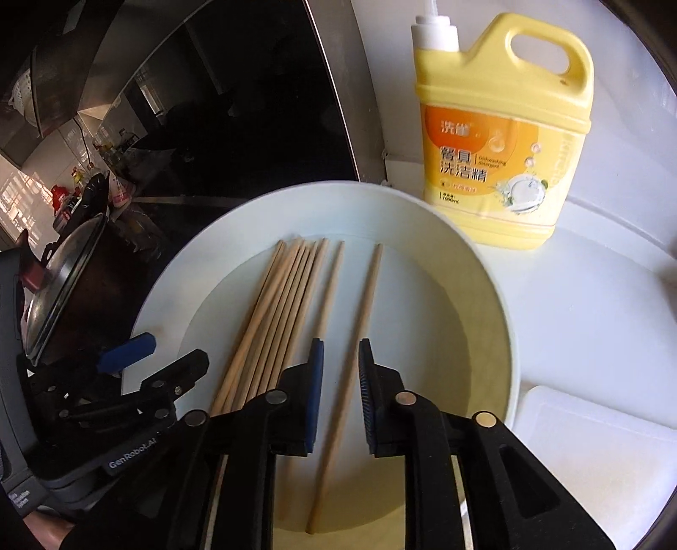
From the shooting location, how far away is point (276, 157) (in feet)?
0.865

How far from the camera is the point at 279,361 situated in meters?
0.191

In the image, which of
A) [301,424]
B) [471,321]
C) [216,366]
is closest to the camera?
[301,424]

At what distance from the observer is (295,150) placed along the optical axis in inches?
9.57

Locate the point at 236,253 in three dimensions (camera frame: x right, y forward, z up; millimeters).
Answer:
(-108, 253, 36)

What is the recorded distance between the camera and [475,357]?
153 mm

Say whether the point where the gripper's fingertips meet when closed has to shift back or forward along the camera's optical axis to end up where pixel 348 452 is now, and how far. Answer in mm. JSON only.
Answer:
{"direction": "forward", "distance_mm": 19}

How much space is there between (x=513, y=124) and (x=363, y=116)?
150mm

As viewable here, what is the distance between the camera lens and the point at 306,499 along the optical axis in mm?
133

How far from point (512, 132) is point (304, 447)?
206mm

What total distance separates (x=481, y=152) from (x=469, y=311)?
11.6 cm

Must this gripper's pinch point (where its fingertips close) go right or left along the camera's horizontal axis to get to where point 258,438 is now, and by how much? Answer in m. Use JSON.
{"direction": "left", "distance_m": 0.022}

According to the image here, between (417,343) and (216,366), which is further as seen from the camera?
(216,366)

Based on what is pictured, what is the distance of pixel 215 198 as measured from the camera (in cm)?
40.1

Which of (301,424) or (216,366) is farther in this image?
(216,366)

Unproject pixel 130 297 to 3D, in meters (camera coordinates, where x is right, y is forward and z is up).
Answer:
(-0.212, 0.200, -0.009)

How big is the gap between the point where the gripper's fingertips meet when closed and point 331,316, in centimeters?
7.8

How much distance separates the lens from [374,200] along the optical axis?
0.198m

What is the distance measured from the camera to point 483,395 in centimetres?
12.7

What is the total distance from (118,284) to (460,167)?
12.76 inches

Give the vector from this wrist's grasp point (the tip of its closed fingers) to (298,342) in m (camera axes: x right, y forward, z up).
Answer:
(-0.034, 0.071, -0.006)

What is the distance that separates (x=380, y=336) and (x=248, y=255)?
0.161 meters

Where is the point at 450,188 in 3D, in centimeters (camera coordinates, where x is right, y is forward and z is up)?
(9.2, 19.2, 8.4)

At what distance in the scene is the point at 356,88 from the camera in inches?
7.58

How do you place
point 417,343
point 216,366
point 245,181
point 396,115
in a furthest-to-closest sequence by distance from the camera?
point 245,181 → point 396,115 → point 216,366 → point 417,343

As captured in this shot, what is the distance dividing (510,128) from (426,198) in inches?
4.30

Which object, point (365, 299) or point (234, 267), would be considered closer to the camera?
point (365, 299)
